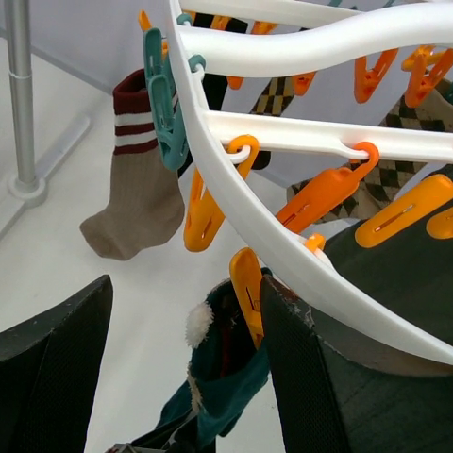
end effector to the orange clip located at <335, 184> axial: 28 millimeters
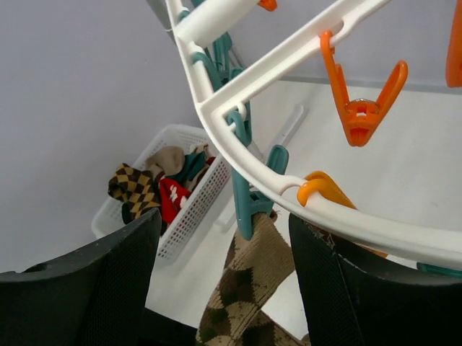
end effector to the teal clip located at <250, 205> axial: 7 millimeters
